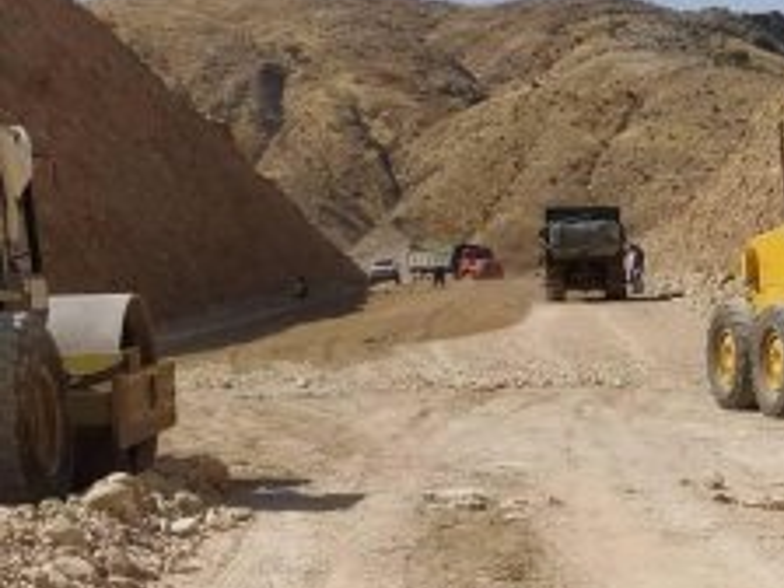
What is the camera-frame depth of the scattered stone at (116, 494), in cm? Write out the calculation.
Edge pixels: (80, 499), (145, 499)
Actual span parallel to the image plane ~ 35.9 cm
Span in pixels = 145 - 80 = 65 px
Focal length ~ 1920 px
Distance = focal length * actual span / span in pixels = 1920 * 35.9 / 65 = 1060.4 cm
